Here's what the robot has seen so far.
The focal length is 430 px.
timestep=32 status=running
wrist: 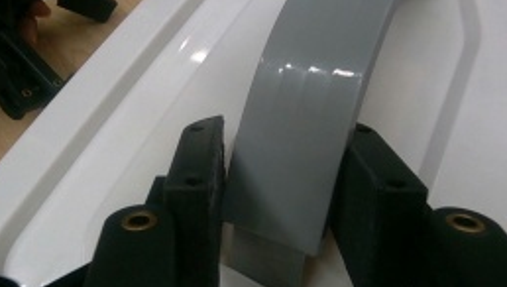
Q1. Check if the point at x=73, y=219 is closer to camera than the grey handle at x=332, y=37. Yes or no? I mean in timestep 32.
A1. No.

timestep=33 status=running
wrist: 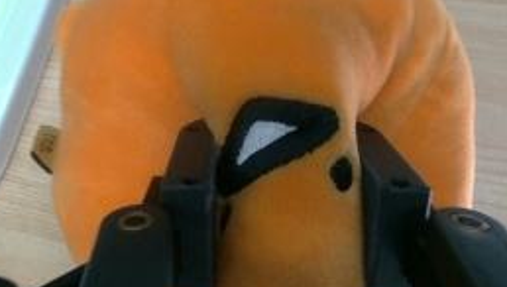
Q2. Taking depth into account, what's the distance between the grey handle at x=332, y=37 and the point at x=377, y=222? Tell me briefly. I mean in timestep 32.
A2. That's roughly 40 millimeters.

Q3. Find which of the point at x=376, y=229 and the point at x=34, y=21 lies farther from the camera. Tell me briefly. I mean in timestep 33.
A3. The more distant is the point at x=34, y=21.

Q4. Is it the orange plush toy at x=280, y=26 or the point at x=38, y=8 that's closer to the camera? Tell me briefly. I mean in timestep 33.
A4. The orange plush toy at x=280, y=26 is closer.

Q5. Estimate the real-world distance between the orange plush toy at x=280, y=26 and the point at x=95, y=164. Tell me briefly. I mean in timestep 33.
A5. 58 millimeters

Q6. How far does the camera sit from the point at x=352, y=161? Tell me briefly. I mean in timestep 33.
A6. The point at x=352, y=161 sits about 84 millimeters away.

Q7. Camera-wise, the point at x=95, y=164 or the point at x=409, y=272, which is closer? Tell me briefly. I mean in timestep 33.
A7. The point at x=409, y=272 is the nearer one.

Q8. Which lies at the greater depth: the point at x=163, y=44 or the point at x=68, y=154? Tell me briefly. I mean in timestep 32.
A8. The point at x=163, y=44 is further.

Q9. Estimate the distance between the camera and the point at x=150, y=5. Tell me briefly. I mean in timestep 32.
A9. The depth is 181 millimeters.

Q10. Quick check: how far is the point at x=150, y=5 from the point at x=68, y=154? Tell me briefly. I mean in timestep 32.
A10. Somewhere around 74 millimeters.

